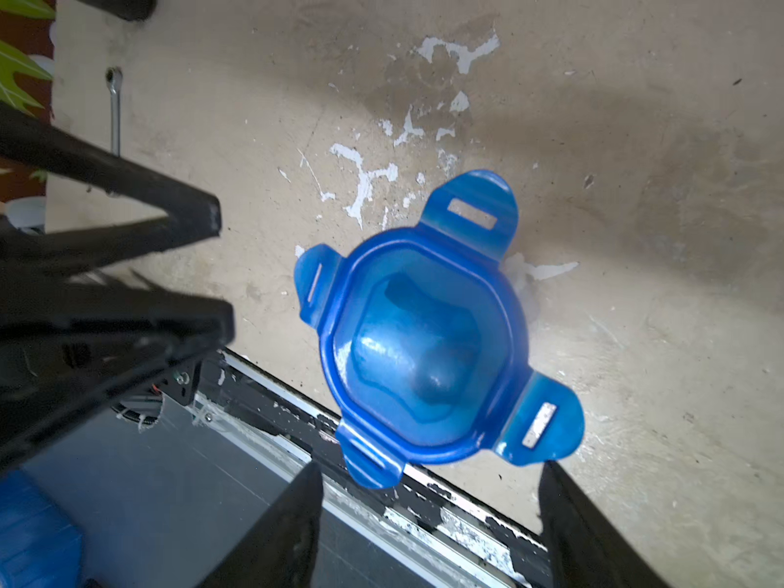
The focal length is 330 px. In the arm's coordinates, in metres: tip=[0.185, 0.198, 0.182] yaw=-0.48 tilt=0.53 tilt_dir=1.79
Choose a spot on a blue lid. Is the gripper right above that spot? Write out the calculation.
Blue lid: at (412, 309)
Where the gripper would land: (457, 435)
Error right in the image ~ -0.018 m
Error up in the image ~ 0.043 m
Image right, in the arm's axes = (cos(yaw), sin(yaw)) = (cos(-0.48), sin(-0.48)) = (0.887, -0.462)
Image up, in the arm's axes = (-sin(yaw), cos(yaw)) = (0.462, 0.887)
Move = error right * image right + error up * image up = -0.018 * (0.887, -0.462) + 0.043 * (0.462, 0.887) = (0.004, 0.046) m
Goal = tip + move = (0.185, 0.198) + (0.004, 0.046) = (0.189, 0.244) m
Distance to move = sqrt(0.004**2 + 0.046**2) = 0.046 m
Lined up (within 0.02 m)? 0.046 >= 0.02, so no
